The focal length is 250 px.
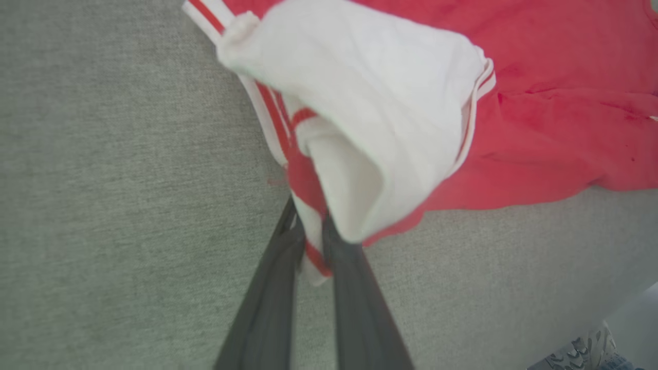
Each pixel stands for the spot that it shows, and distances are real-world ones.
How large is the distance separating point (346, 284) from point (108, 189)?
0.383ft

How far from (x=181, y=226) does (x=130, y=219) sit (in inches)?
0.87

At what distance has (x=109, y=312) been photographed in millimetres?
109

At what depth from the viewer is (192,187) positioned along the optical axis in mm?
121

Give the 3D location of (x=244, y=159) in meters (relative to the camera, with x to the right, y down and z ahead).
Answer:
(-0.042, -0.009, 0.128)

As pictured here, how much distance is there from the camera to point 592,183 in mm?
191

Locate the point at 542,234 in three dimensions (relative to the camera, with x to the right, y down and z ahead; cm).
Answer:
(15.9, 4.3, 18.2)

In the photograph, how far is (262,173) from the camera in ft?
0.425

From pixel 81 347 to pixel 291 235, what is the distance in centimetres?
11.9

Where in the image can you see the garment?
(390, 103)

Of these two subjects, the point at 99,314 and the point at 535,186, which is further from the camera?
the point at 535,186

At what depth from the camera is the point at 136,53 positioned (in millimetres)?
119

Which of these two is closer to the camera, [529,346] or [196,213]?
[196,213]

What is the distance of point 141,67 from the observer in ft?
0.391

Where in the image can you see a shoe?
(590, 354)

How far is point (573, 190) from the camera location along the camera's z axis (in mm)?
182

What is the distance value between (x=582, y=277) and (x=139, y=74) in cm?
34.7

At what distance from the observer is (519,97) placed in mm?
173

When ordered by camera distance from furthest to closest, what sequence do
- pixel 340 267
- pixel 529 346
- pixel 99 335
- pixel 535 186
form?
pixel 529 346 → pixel 535 186 → pixel 99 335 → pixel 340 267
